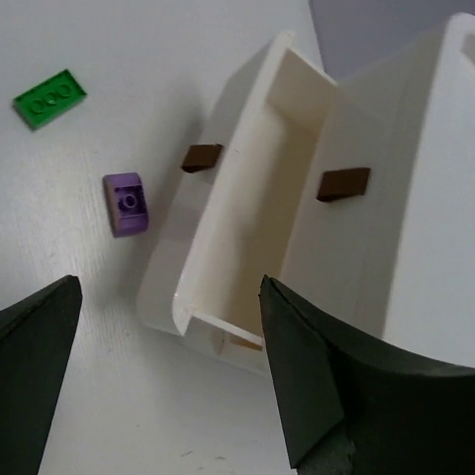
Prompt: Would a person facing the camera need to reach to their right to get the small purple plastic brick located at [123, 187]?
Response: yes

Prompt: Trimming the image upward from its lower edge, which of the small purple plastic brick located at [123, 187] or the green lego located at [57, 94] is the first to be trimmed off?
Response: the small purple plastic brick

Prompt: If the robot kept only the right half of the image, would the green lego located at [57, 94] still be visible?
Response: no

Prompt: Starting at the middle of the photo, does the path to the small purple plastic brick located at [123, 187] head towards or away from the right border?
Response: away from

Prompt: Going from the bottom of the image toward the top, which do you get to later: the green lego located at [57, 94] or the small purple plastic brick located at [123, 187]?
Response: the green lego

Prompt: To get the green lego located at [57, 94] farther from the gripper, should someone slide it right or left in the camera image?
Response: left

